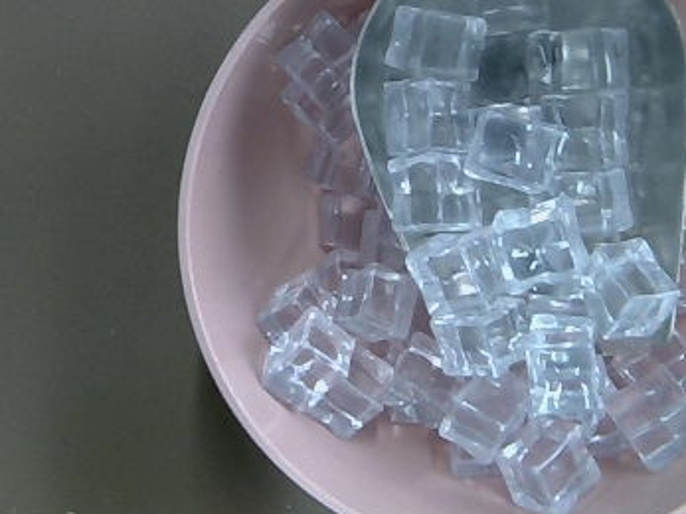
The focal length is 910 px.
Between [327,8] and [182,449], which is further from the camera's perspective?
[182,449]

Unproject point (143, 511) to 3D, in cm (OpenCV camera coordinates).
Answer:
(-8.1, 10.2, 37.6)

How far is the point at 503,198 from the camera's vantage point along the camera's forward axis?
11.28 inches

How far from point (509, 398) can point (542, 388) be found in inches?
0.46

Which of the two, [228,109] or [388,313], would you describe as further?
[388,313]

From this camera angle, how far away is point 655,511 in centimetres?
28.5

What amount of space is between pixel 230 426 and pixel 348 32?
0.167 m

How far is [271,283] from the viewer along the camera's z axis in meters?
0.336

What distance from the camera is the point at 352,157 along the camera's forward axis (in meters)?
0.336

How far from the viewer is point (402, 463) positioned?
32.2 centimetres

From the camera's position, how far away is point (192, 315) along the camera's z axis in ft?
0.904

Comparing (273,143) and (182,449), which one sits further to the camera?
(182,449)

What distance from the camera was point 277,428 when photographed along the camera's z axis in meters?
0.292

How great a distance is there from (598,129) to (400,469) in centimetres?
13.2

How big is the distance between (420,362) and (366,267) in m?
0.037

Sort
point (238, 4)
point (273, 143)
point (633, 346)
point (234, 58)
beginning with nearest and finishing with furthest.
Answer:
point (234, 58), point (633, 346), point (273, 143), point (238, 4)

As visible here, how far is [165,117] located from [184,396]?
0.113 m

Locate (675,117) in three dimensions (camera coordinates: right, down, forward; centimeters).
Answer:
(10.0, -4.2, 27.2)

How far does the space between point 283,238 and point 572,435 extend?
0.124 metres

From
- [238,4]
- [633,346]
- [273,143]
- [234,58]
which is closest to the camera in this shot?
[234,58]

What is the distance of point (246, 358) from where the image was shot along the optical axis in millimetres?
299

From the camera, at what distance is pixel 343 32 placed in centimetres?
30.2

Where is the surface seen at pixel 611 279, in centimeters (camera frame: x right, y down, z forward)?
(8.3, 0.7, 28.4)
